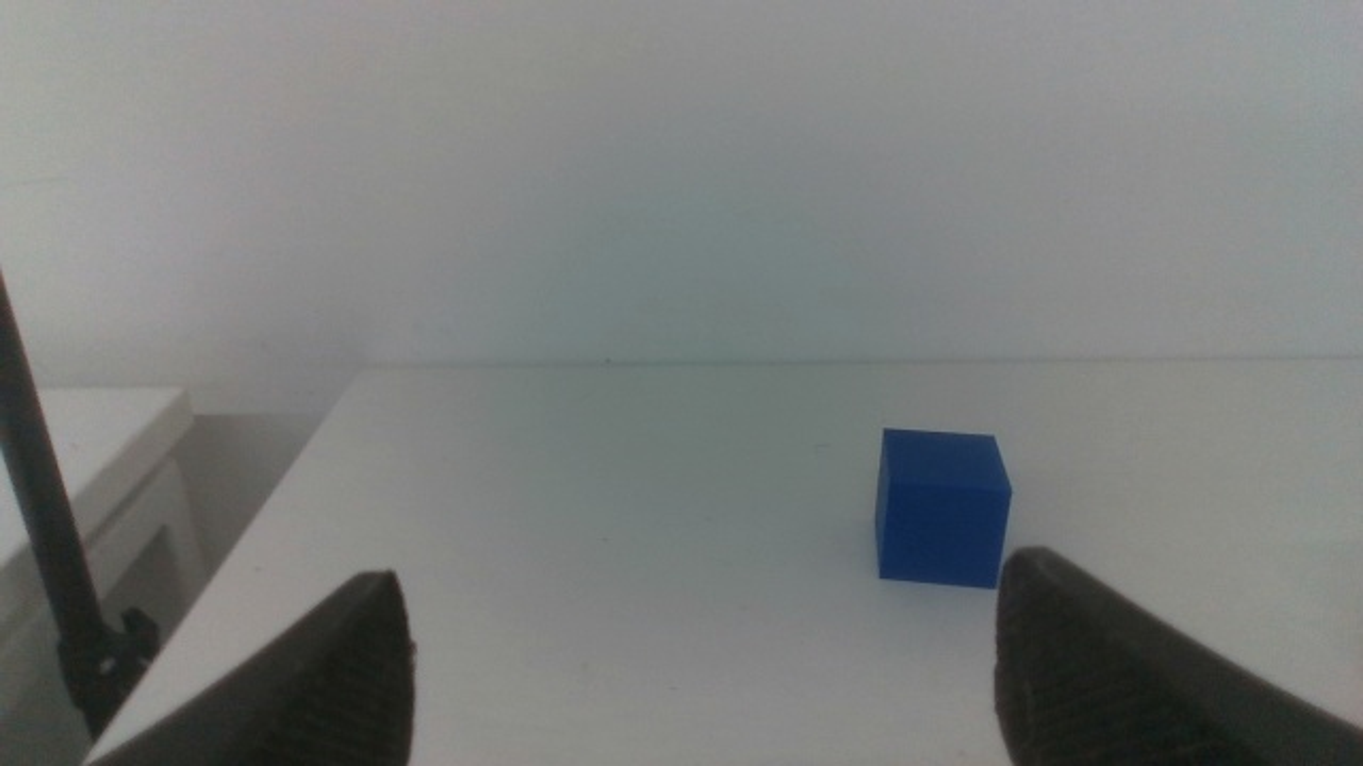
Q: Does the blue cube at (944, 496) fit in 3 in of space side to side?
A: yes
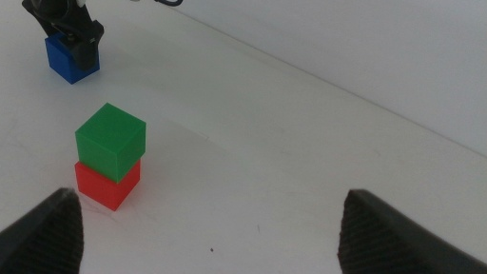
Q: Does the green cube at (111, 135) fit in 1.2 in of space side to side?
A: no
